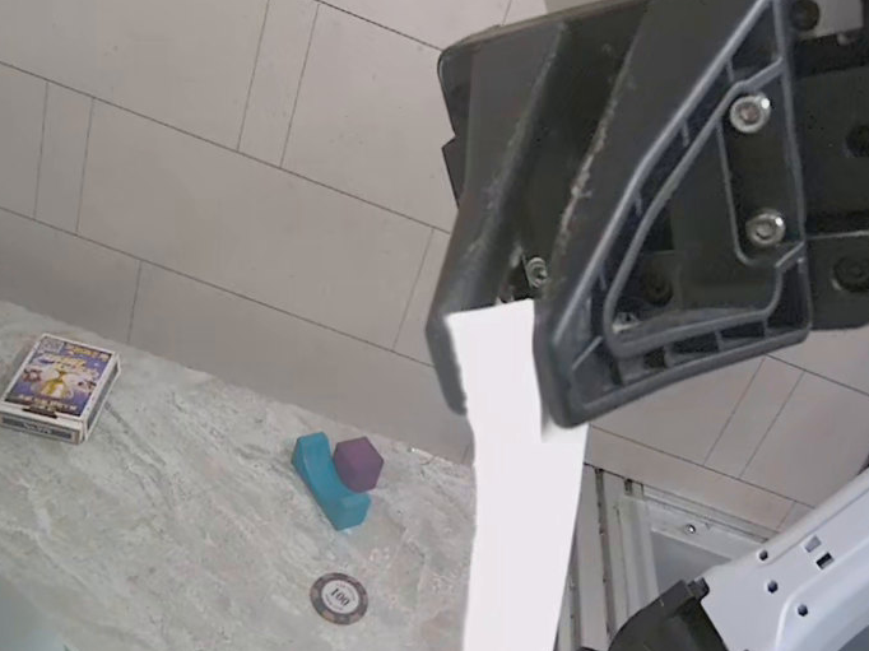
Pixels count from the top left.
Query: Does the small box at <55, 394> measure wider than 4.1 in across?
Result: No.
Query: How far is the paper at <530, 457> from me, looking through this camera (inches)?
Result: About 4.8 in.
